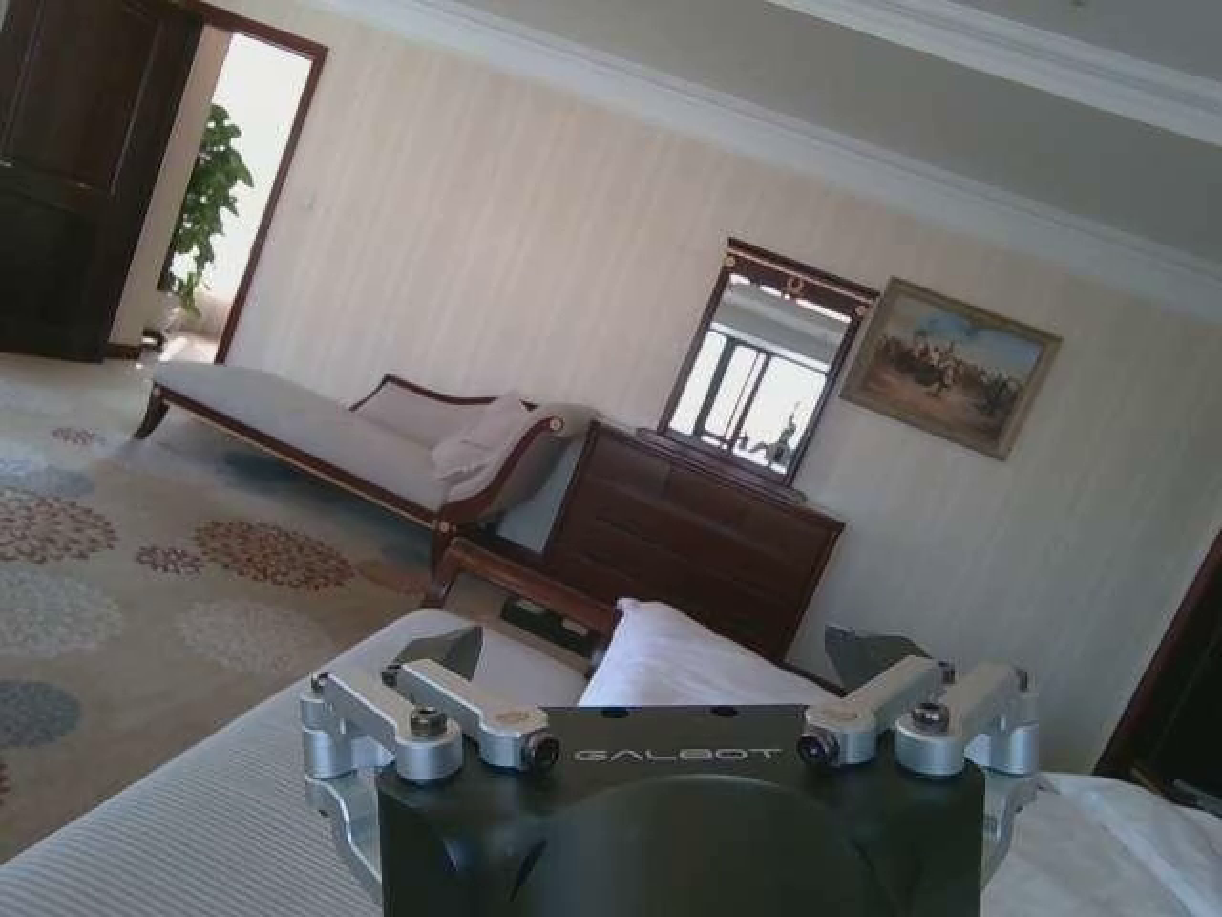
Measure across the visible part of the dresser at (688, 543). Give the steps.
Real size ≈ 112.8 cm
Edges: (570, 491), (809, 597)
Apparent size = sqrt((809 - 570)^2 + (597 - 491)^2) = 261 px
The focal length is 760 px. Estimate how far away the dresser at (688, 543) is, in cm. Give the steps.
Depth = focal length * real size / apparent size = 760 * 112.8 / 261 = 328.5 cm
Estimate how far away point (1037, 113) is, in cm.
262.6
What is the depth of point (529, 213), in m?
3.768
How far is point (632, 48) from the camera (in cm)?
340.8
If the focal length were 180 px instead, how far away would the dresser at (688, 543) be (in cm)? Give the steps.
Depth = focal length * real size / apparent size = 180 * 112.8 / 261 = 77.8 cm
